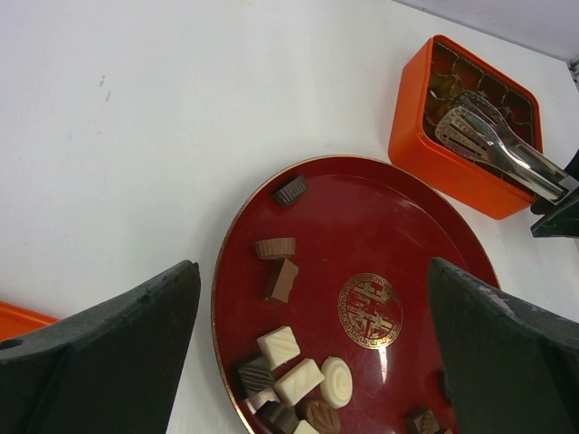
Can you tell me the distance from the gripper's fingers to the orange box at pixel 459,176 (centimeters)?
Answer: 33.1 cm in a straight line.
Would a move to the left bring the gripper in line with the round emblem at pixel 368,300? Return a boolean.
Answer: False
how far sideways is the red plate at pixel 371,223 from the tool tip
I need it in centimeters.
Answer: 5.9 cm to the right, roughly.
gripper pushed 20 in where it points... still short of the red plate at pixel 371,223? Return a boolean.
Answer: False
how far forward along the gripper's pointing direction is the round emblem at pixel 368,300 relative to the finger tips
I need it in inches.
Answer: I'd say 3.6 in.
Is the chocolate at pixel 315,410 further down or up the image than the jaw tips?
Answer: In the image, the chocolate at pixel 315,410 appears further down.
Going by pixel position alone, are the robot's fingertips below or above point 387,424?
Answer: In the photo, the robot's fingertips are above point 387,424.
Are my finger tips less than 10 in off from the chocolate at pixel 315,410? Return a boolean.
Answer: True
